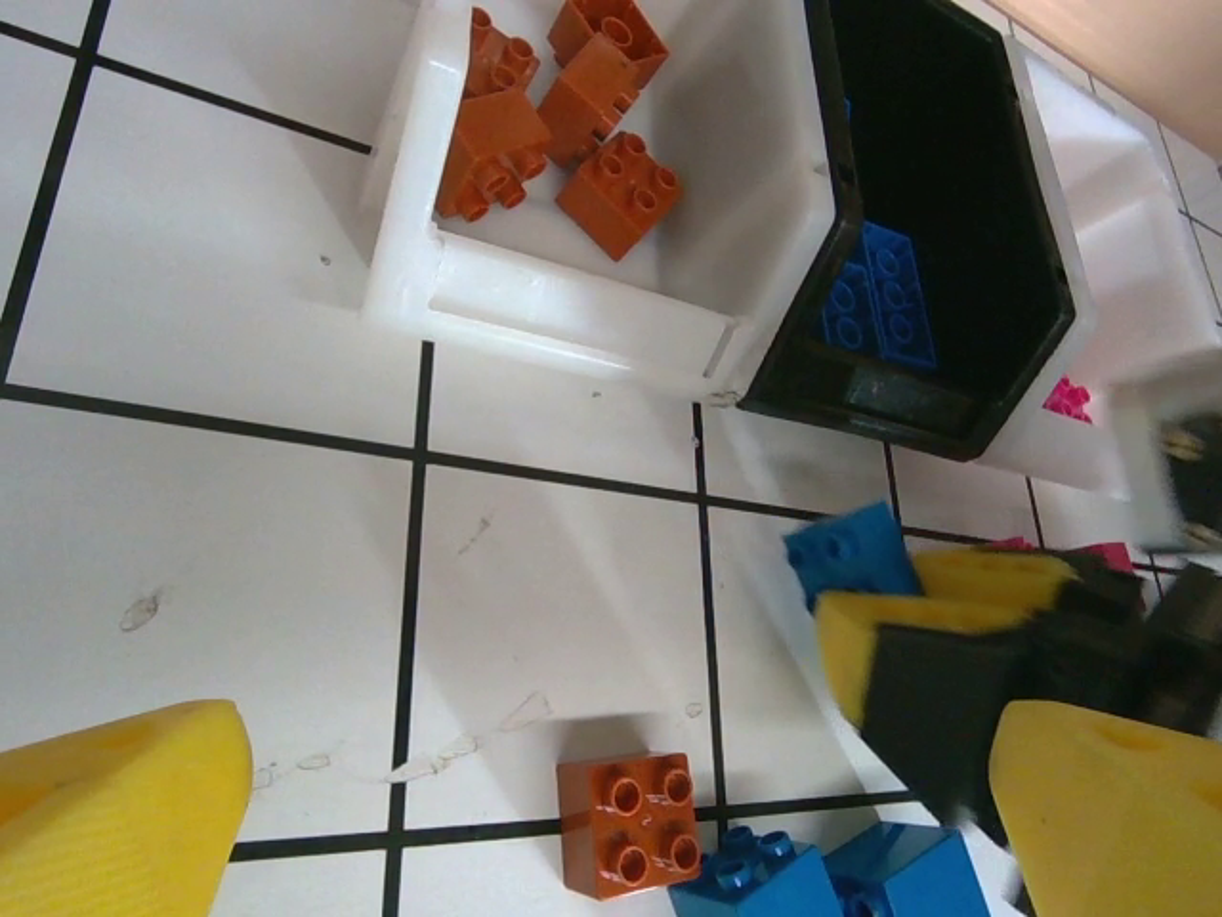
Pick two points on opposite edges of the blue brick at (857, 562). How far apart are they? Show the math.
Real span ≈ 3.4 cm
Opposite edges: (800, 580), (906, 547)
Span in the image = sqrt((906 - 800)^2 + (580 - 547)^2) = 111 px
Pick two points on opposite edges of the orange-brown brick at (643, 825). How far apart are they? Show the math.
Real span ≈ 3.5 cm
Opposite edges: (562, 832), (693, 822)
Span in the image = sqrt((693 - 562)^2 + (832 - 822)^2) = 131 px
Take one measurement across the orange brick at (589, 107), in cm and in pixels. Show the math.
Real span ≈ 2.3 cm
Opposite edges: (556, 81), (613, 126)
Span in the image = sqrt((613 - 556)^2 + (126 - 81)^2) = 73 px
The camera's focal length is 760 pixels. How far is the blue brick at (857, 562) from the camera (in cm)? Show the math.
Depth = focal length * real span / span in the image = 760 * 3.4 / 111 = 23.3 cm
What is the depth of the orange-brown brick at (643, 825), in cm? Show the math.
Depth = focal length * real span / span in the image = 760 * 3.5 / 131 = 20.3 cm
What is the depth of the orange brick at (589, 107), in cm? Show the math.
Depth = focal length * real span / span in the image = 760 * 2.3 / 73 = 23.9 cm
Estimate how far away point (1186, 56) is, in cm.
58.2
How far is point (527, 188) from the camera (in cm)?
26.5
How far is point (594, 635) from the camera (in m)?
0.23
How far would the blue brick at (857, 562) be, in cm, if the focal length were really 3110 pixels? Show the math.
Depth = focal length * real span / span in the image = 3110 * 3.4 / 111 = 95.3 cm
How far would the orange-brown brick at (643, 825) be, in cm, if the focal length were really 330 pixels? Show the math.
Depth = focal length * real span / span in the image = 330 * 3.5 / 131 = 8.8 cm
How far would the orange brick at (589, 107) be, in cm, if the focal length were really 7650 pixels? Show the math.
Depth = focal length * real span / span in the image = 7650 * 2.3 / 73 = 241.0 cm
